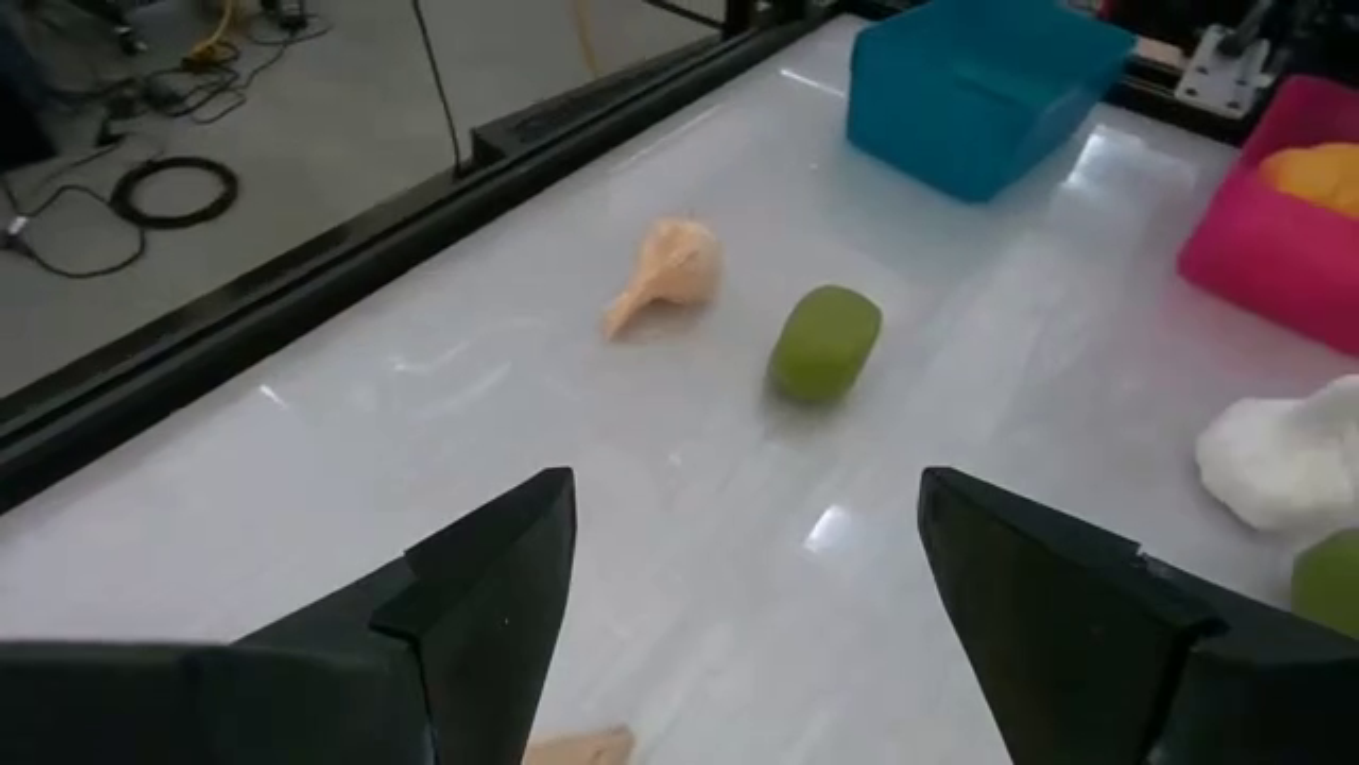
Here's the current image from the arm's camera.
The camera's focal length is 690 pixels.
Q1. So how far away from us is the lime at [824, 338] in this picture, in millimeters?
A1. 292 millimetres

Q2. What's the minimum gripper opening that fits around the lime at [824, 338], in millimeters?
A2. 37 millimetres

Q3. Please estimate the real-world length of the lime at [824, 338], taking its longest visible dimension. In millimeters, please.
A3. 57 millimetres

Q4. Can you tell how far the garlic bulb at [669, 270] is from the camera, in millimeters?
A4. 323 millimetres

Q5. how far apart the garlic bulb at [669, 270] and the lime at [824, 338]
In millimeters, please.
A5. 81 millimetres

